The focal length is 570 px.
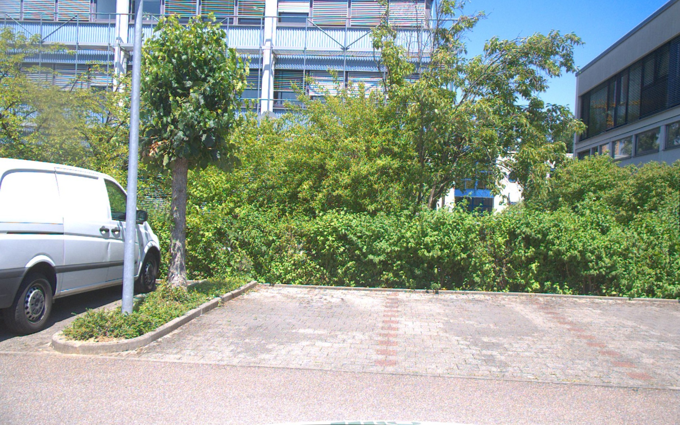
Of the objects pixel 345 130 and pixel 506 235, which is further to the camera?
pixel 345 130

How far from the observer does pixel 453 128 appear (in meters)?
11.1

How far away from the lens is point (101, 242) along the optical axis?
7820 millimetres

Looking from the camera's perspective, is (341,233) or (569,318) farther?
(341,233)

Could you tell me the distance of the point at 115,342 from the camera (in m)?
5.70

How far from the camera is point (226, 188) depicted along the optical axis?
12.1 metres

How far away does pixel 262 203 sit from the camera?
12.8 metres

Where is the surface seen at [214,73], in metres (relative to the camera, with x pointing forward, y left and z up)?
(7.88, 1.80, 1.79)

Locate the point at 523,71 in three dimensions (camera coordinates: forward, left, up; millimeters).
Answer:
(12924, -4016, 2964)

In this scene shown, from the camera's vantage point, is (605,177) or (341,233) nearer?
(341,233)

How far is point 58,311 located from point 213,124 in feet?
10.2

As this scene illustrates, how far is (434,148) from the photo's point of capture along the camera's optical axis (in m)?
12.1

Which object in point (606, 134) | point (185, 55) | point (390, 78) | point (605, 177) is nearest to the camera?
point (185, 55)

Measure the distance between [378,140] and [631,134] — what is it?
19084 millimetres

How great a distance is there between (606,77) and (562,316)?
2487cm

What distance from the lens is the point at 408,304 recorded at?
29.5ft

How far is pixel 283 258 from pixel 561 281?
16.9 ft

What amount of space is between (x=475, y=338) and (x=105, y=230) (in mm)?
5176

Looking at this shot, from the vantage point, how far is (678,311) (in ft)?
29.5

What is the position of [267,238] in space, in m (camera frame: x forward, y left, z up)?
(10.83, 1.47, -0.53)

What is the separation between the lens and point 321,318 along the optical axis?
7.54 meters

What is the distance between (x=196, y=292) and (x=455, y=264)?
469 cm

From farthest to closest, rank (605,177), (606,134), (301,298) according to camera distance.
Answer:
(606,134), (605,177), (301,298)
